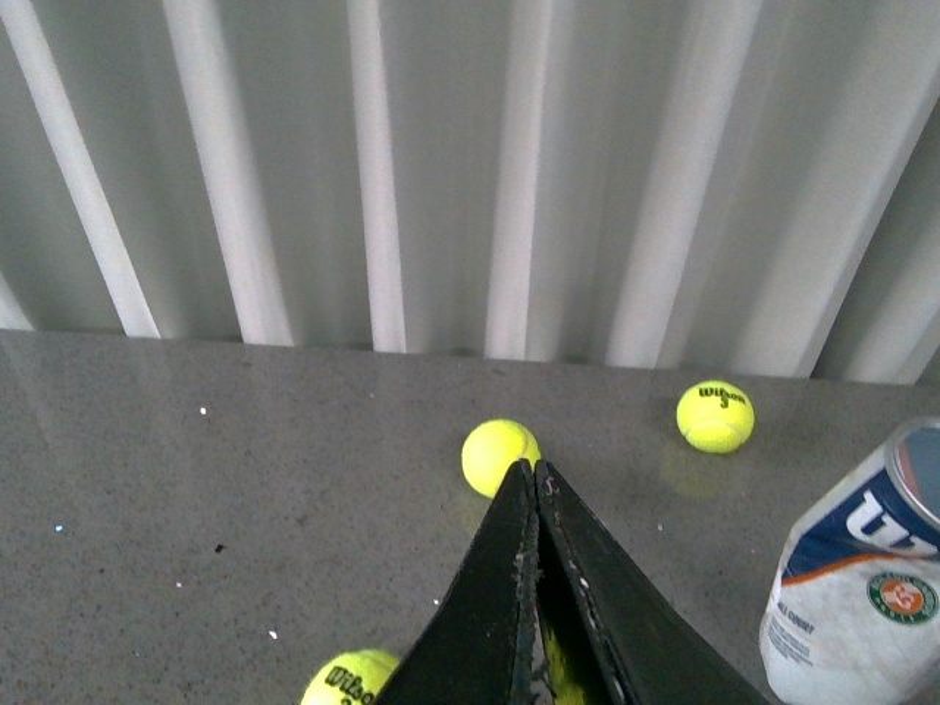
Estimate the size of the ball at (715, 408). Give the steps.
True size ≈ 6.8 cm
Edges: (715, 381), (715, 453)
Apparent size = 453 − 381 = 72 px
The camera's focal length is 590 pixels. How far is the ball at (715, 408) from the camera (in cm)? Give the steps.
Distance from the camera = focal length × true size ÷ apparent size = 590 × 6.8 ÷ 72 = 55.7 cm
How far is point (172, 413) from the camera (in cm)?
57.8
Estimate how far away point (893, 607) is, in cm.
29.8
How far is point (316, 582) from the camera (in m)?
0.430
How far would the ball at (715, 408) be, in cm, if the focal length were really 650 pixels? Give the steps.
Distance from the camera = focal length × true size ÷ apparent size = 650 × 6.8 ÷ 72 = 61.4 cm
